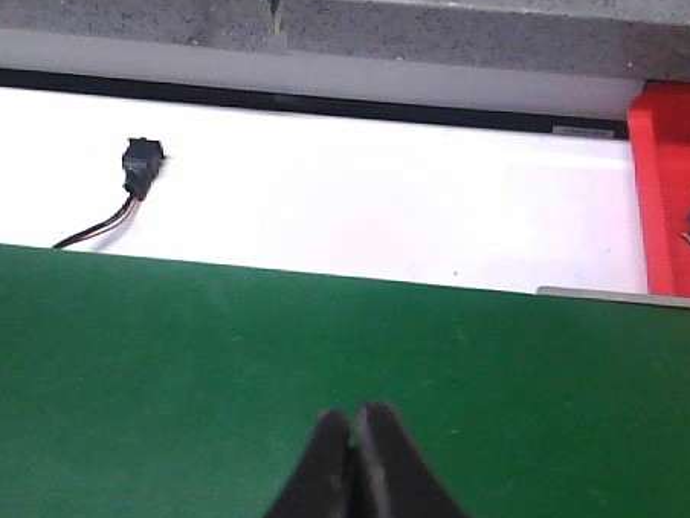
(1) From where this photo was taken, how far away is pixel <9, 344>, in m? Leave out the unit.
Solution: 0.321
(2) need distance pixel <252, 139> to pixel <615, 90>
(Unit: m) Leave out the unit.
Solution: 0.226
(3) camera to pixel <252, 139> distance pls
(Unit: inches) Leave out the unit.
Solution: 19.1
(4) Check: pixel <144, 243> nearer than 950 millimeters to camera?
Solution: Yes.
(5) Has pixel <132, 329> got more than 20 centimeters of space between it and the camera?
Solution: Yes.
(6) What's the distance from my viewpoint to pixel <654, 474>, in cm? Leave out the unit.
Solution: 28.2
